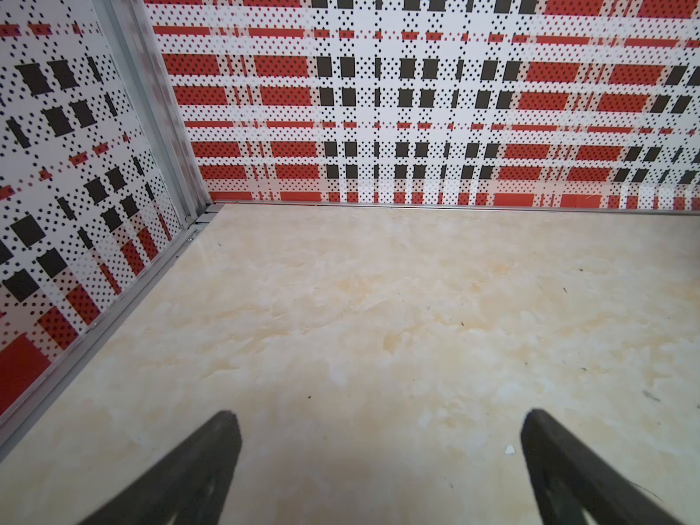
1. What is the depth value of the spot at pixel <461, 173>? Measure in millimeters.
471
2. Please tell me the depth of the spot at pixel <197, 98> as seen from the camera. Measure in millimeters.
431
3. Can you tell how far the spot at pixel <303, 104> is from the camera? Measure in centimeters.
43
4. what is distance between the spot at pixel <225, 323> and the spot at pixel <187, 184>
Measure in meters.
0.28
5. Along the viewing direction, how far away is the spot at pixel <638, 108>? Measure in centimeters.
39
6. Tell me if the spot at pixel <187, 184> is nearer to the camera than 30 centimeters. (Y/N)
N.
